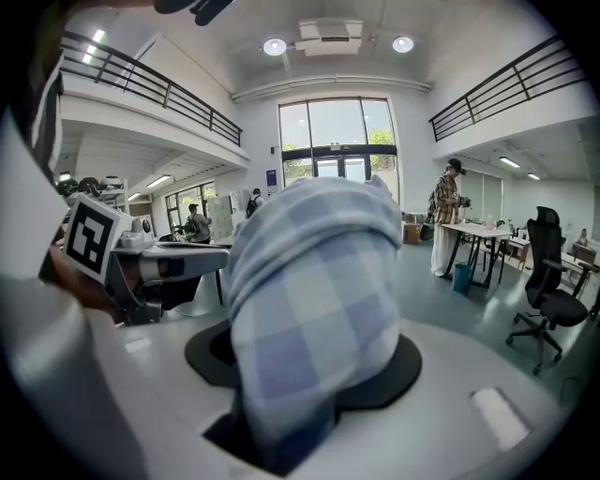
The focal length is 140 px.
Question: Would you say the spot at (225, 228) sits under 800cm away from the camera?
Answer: Yes

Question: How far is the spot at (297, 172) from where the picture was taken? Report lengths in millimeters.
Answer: 4060

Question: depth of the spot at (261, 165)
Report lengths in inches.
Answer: 153.9

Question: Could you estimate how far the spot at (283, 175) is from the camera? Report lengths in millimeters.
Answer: 4033

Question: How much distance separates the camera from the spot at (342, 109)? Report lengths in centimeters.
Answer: 341.8

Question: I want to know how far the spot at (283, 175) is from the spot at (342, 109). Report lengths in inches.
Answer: 113.3

